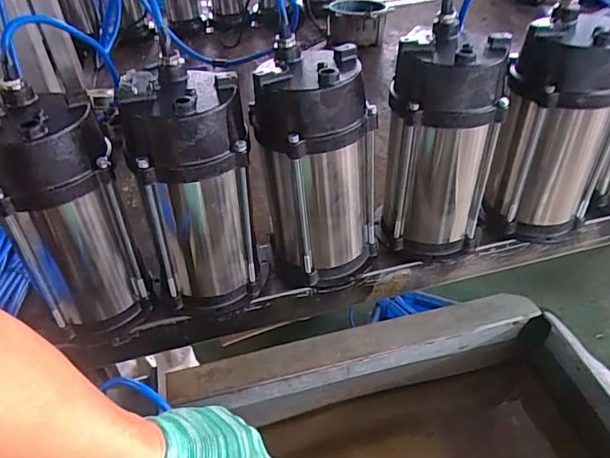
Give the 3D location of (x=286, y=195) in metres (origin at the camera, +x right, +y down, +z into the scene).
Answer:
(-0.021, -0.038, 0.568)

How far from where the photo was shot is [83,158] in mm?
457

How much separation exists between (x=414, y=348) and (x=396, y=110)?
268 millimetres

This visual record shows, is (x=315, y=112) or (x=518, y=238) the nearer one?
(x=315, y=112)

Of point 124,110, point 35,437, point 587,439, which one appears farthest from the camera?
point 587,439

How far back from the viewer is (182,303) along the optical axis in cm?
57.6

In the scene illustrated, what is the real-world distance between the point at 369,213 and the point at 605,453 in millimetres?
355

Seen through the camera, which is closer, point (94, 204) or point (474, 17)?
point (94, 204)

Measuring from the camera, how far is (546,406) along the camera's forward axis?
1.905 feet

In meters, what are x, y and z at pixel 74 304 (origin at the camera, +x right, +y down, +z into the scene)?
(-0.253, 0.083, 0.542)

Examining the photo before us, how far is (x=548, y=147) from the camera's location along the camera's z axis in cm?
58.5

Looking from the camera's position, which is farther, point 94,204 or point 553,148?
point 553,148

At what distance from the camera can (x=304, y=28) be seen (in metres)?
1.209

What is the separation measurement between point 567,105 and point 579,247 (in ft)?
0.825

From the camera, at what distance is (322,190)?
1.729 ft

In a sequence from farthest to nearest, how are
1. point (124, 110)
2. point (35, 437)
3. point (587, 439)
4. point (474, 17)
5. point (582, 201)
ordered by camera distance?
1. point (474, 17)
2. point (582, 201)
3. point (587, 439)
4. point (124, 110)
5. point (35, 437)

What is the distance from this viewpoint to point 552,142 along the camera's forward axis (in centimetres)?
58.0

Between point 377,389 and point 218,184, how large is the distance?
306 millimetres

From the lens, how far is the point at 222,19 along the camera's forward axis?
1253mm

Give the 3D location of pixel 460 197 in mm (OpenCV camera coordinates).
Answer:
(185, -38, 587)

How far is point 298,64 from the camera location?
50.6 centimetres

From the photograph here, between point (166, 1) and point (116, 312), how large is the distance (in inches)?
36.38

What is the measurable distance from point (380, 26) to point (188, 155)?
0.846m
